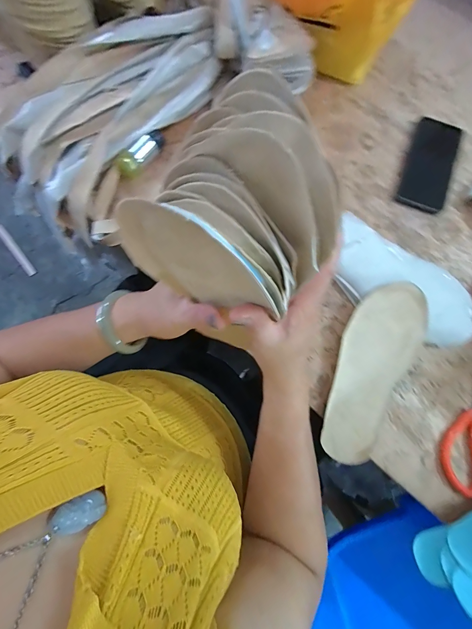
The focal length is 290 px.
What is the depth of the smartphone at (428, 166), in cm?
47.7
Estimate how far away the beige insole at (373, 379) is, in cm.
38.5
